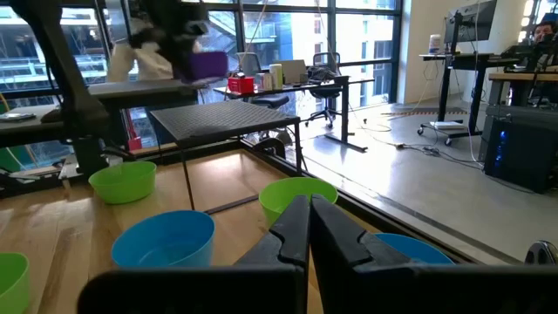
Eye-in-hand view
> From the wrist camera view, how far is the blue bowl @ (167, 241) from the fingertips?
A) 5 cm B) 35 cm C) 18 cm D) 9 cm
B
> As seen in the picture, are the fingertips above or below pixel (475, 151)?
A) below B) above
A
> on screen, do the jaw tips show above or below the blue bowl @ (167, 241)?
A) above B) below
A
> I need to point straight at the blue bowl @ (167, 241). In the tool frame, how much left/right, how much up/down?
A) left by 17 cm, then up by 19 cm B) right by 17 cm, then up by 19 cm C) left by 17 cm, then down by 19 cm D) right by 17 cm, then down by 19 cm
C
